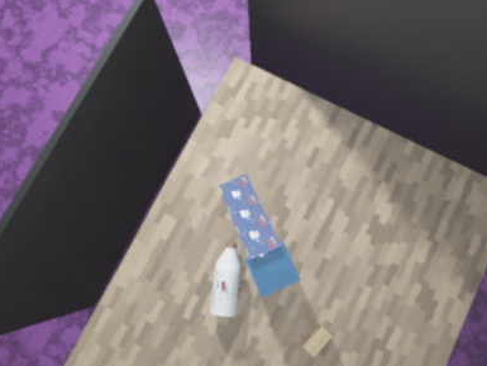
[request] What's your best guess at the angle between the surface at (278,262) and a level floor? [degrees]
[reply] 0
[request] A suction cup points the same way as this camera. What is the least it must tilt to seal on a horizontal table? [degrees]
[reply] 10
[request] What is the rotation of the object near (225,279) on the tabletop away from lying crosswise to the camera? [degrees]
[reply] 83
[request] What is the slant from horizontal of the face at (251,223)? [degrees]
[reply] 30
